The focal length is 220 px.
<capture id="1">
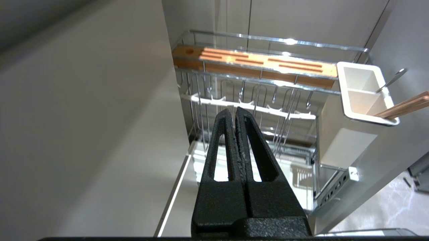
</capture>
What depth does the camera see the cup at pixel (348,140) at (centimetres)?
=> 40.3
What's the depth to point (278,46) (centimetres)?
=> 63.1
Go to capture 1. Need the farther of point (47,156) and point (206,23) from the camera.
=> point (206,23)
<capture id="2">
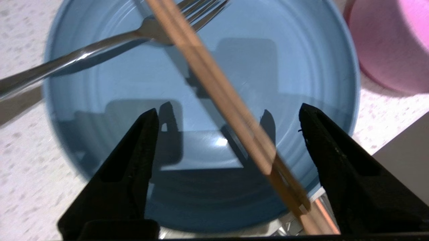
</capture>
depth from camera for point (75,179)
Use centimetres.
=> 14.5
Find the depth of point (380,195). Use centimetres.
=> 7.0
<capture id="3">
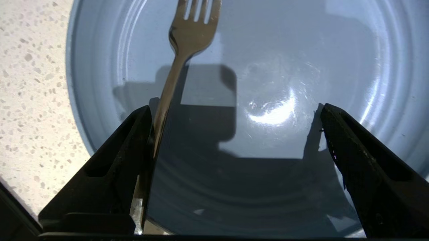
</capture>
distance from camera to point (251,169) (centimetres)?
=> 13.6
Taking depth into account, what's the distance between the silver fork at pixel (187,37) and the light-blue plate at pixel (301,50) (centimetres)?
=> 6.9
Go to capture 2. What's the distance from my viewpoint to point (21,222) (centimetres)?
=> 13.9
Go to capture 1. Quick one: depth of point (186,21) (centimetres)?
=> 57.2
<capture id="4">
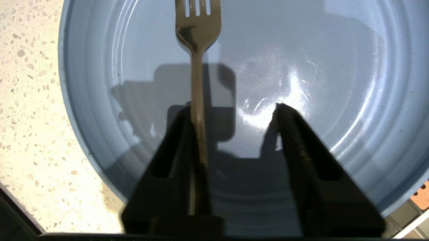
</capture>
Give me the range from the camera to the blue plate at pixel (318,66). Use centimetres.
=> 12.5
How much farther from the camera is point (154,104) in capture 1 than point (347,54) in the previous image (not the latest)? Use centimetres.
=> 17.2
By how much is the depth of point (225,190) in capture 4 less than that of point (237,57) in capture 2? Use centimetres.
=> 3.5
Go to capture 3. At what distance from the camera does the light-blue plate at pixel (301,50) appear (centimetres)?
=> 13.0
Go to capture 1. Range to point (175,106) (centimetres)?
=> 37.7
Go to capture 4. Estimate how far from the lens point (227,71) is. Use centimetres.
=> 12.9
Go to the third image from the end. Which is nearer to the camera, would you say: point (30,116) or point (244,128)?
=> point (244,128)
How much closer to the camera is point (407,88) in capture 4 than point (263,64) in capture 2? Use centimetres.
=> 4.9
